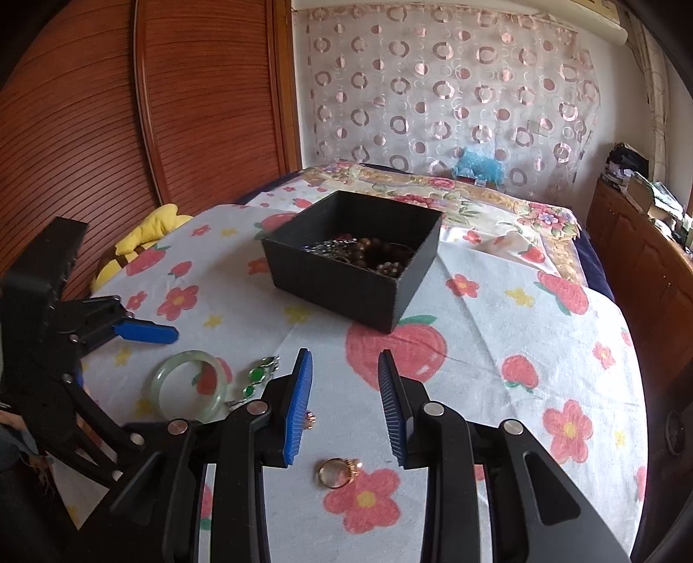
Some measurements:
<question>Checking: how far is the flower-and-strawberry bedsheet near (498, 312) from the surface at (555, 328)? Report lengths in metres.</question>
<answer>about 0.066 metres</answer>
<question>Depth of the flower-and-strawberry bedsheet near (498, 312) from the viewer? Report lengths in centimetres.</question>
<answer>about 21.9 centimetres</answer>
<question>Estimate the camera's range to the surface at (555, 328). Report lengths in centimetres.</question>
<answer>about 19.7 centimetres</answer>
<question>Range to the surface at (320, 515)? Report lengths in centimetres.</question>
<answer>about 11.0 centimetres</answer>
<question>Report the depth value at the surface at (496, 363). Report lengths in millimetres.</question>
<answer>about 179 millimetres</answer>
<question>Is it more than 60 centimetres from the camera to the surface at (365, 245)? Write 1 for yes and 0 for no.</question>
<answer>0</answer>
